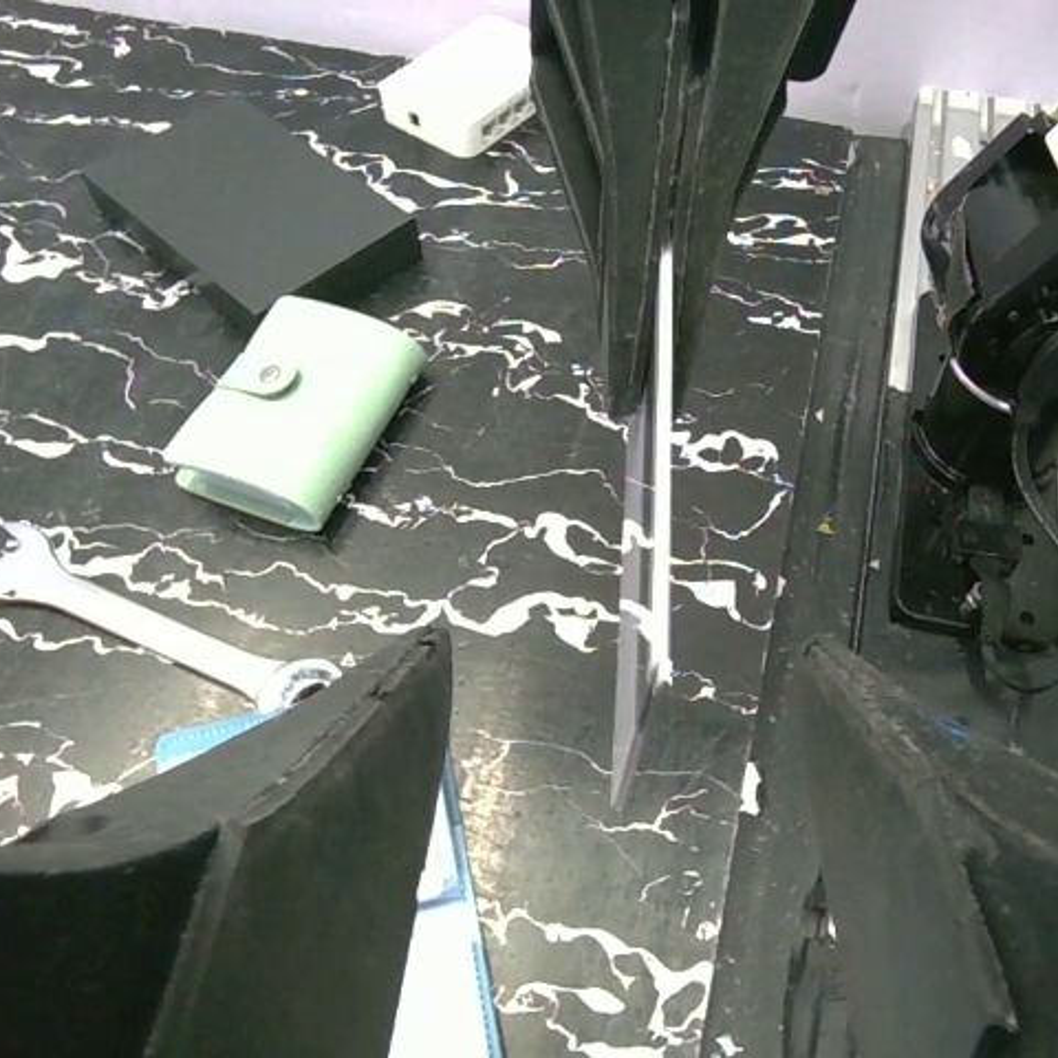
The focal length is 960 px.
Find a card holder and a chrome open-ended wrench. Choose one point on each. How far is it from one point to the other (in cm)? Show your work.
Card holder: pixel (272, 446), depth: about 40.1 cm
Chrome open-ended wrench: pixel (25, 578), depth: about 39.4 cm
Gap across the image: about 11.6 cm
Depth gap = 40.1 - 39.4 = 0.7 cm
Distance = sqrt(gap across the image^2 + depth gap^2) = sqrt(11.6^2 + 0.7^2) = 11.6 cm
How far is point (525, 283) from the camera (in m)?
0.50
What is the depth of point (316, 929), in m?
0.09
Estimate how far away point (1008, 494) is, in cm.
42.2
